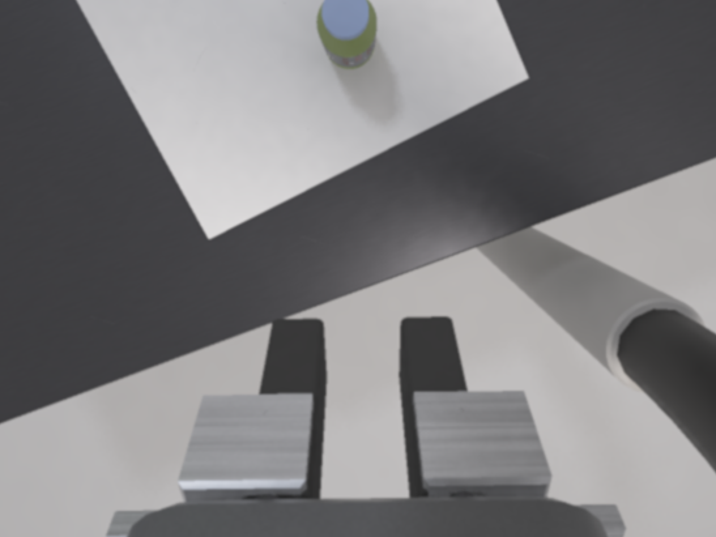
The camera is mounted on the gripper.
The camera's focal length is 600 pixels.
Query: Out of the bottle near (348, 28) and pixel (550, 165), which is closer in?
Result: The bottle near (348, 28), it seems.
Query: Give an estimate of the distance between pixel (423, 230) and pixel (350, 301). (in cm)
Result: Around 94.5cm, point to point.
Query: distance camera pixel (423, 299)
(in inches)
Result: It's 57.8in away.
